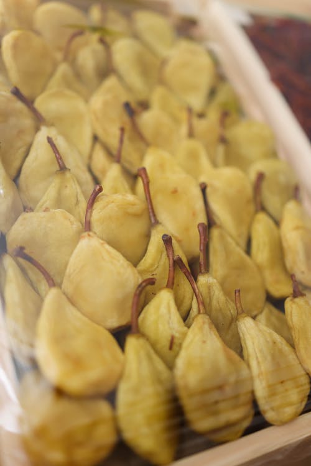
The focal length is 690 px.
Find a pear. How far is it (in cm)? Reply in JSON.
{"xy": [211, 376], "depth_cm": 32.6}
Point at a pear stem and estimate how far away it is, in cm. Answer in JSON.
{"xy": [147, 194], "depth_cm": 38.0}
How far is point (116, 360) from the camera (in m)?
0.316
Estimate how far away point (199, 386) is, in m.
0.323
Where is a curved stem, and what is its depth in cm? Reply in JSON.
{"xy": [191, 283], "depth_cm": 35.1}
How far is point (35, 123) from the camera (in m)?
0.389
